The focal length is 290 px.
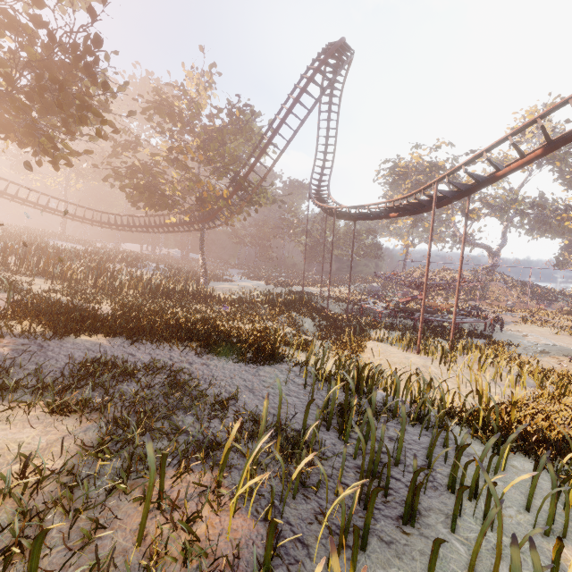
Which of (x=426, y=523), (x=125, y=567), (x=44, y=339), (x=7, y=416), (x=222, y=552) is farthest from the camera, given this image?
(x=44, y=339)

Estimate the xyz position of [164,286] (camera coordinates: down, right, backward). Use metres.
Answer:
(0.03, -8.44, -19.80)

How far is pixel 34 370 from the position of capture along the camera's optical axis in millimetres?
5711

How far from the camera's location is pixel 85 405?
4.65 m

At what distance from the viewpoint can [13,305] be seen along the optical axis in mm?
9258

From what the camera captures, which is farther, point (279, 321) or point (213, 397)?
point (279, 321)

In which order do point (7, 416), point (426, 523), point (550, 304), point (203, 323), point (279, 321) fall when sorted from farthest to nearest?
point (550, 304), point (279, 321), point (203, 323), point (7, 416), point (426, 523)

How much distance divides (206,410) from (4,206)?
8034cm

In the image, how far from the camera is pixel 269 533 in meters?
2.47

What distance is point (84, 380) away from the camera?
5.74 m

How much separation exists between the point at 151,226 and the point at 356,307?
2570 centimetres

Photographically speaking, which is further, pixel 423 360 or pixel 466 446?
pixel 423 360

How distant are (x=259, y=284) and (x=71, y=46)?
3481 centimetres

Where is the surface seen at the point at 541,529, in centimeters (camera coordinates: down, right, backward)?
(256, 268, -301)

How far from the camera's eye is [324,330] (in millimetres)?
21141

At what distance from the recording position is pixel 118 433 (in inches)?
172

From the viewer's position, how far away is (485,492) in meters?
4.56

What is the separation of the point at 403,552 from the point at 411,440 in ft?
9.48

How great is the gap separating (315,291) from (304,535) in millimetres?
38620

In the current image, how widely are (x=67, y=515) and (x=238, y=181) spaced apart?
2512cm

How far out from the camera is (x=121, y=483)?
3.26 meters

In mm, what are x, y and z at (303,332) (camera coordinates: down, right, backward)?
(3186, 1184, -19422)

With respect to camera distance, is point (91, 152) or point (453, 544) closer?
point (453, 544)
